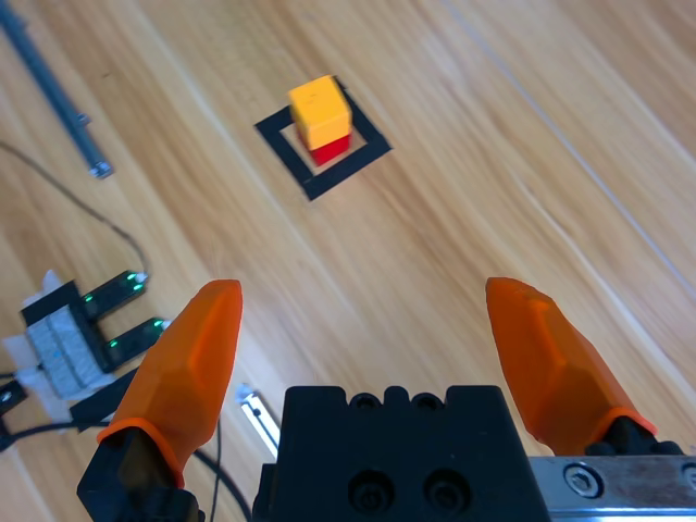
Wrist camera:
Find a thin grey rod and give the pixel.

(x=49, y=84)

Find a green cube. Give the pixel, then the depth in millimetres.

I don't see the green cube anywhere in the frame.

The surface at (x=237, y=168) from the surface at (x=135, y=62), distance?

Approximately 164 mm.

Estimate the distance from the camera to the surface at (x=47, y=247).

It's 406 mm away.

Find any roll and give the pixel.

The camera can't see the roll from here.

Can the camera see the rectangle right now? (yes/no)

Yes

